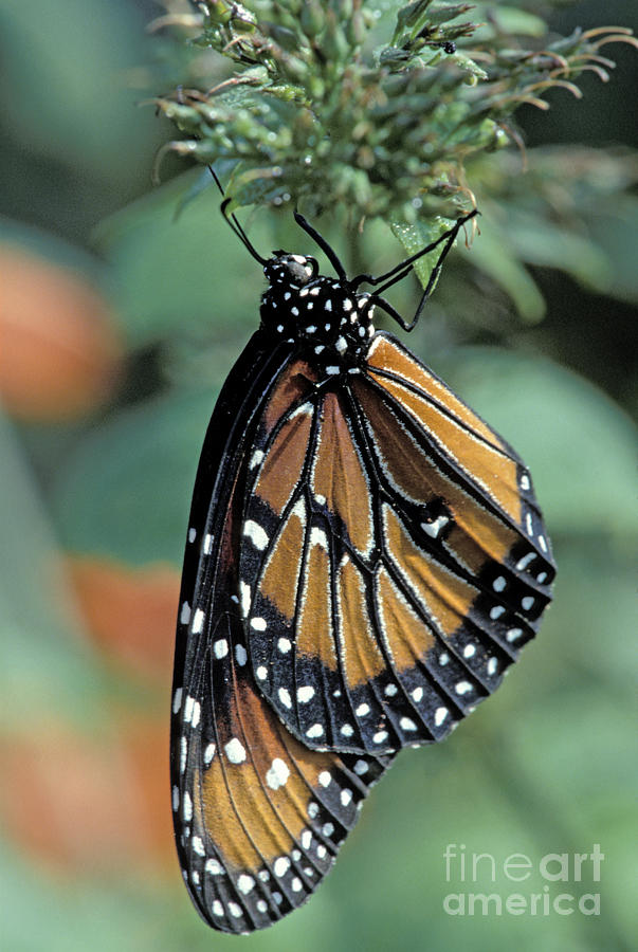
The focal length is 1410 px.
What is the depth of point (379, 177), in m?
0.088
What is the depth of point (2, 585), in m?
0.157
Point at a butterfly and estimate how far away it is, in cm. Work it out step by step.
Location: (334, 587)
Endpoints: (260, 926), (472, 212)
Size in the image = √((472 - 260)² + (926 - 212)²) = 745 px
Physical size ≈ 5.5 cm
Distance from the camera = focal length × physical size / size in the image = 1410 × 5.5 / 745 = 10.4 cm
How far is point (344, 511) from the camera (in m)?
0.106
